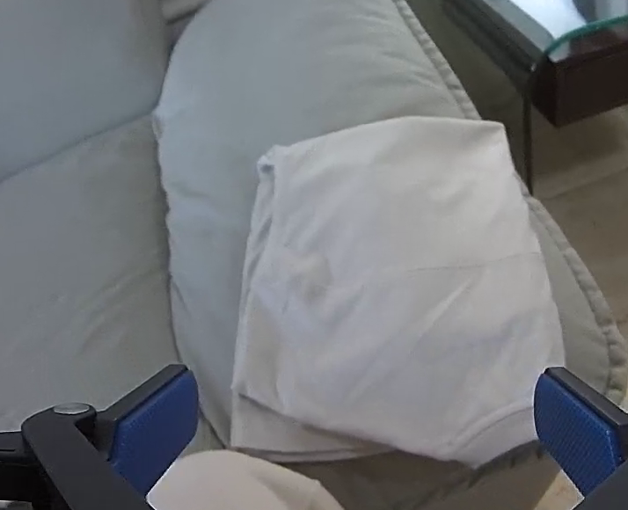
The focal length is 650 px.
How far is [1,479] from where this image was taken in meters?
0.082

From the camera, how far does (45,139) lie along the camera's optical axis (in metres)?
0.858

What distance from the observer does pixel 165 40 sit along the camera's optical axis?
0.868 metres

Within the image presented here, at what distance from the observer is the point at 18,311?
0.660 m

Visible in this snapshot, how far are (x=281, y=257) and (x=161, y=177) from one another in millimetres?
298

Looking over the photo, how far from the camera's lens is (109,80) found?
841mm

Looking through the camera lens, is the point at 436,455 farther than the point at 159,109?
No

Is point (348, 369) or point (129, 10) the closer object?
point (348, 369)

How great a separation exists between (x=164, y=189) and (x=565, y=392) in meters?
0.675

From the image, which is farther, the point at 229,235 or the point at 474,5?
the point at 474,5

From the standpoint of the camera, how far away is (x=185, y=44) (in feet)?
2.749

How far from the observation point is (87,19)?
0.810 meters

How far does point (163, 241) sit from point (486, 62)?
478 mm

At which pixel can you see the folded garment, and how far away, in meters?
(397, 290), 0.451 meters

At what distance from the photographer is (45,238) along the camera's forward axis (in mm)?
736

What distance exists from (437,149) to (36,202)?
53.8cm

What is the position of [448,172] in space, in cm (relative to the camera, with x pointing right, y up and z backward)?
(10.7, 6.6, -51.4)

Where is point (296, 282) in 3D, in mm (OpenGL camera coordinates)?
(-13, -21, -496)
